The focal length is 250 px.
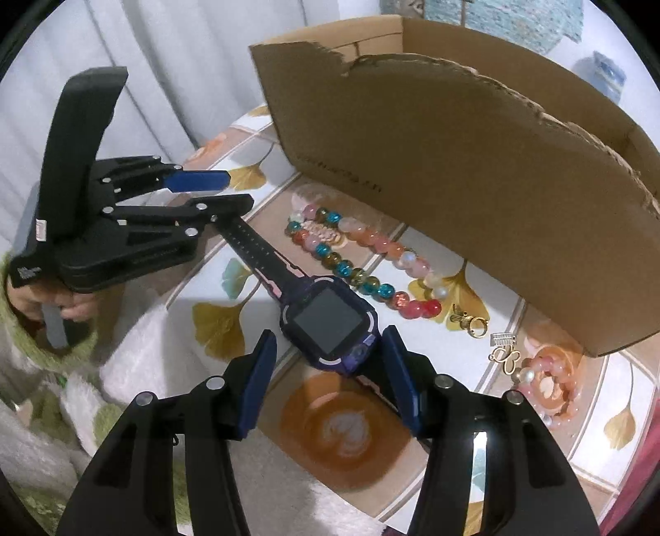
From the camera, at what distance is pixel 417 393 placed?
7.3 centimetres

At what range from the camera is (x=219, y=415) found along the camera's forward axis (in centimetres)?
6.3

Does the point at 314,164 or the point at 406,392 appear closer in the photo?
the point at 406,392

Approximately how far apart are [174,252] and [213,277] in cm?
4.3

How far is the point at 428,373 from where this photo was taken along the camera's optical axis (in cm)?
8.2

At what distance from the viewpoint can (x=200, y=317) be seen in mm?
158

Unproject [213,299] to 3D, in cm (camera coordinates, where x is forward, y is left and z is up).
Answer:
(16.1, 7.8, -1.7)

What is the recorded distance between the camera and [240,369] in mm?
85

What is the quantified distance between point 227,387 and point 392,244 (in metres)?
0.13

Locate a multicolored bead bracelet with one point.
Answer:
[371,285]

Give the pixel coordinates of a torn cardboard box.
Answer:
(474, 198)

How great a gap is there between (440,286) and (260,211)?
146 millimetres

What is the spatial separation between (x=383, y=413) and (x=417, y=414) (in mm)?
54

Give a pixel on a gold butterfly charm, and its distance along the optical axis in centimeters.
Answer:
[505,356], 11.9 centimeters

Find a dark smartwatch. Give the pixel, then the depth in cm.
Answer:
[326,321], 12.4 cm

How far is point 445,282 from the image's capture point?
145 mm

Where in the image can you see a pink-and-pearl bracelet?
(548, 383)

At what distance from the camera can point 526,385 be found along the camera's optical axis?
0.348 ft

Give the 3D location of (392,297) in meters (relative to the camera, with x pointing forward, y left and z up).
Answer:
(0.143, -0.037, -0.014)

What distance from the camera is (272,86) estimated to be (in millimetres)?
126

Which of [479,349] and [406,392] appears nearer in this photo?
[406,392]
